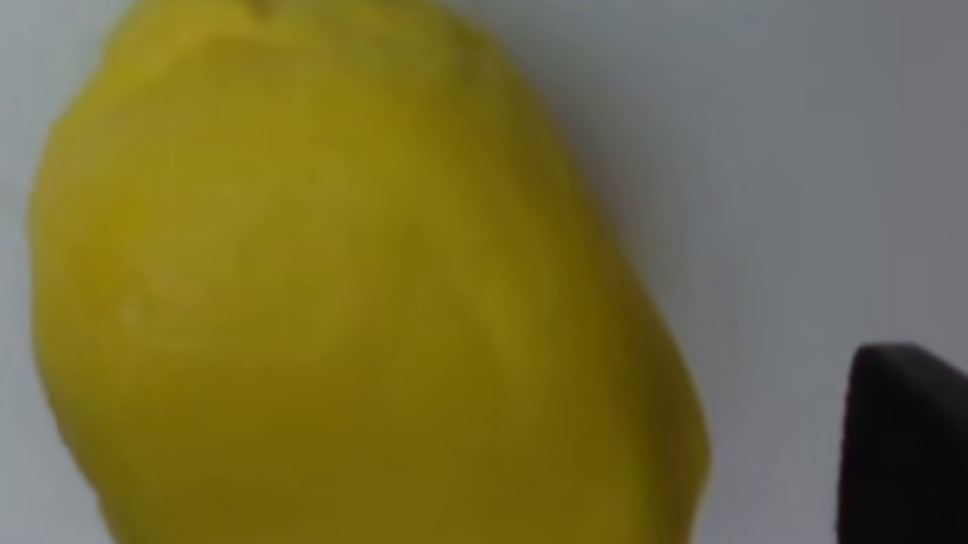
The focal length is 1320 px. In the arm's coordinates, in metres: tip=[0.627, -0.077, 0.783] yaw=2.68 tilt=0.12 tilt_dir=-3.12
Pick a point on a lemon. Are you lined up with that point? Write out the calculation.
Lemon: at (361, 360)
Going straight down, the gripper lands at: (385, 429)
Error right in the picture: about -0.003 m
Error up in the picture: about 0.011 m
Picture right, in the arm's axes = (cos(yaw), sin(yaw)) = (cos(2.68), sin(2.68)) = (-0.895, 0.445)
Picture up, in the arm's axes = (-sin(yaw), cos(yaw)) = (-0.445, -0.895)
Move = error right * picture right + error up * picture up = -0.003 * (-0.895, 0.445) + 0.011 * (-0.445, -0.895) = (-0.002, -0.011) m
Target = tip + move = (0.627, -0.077) + (-0.002, -0.011) = (0.625, -0.088) m
Length of the move = sqrt((-0.002)^2 + (-0.011)^2) = 0.011 m
Lined up (within 0.02 m)? 0.011 < 0.02, so yes
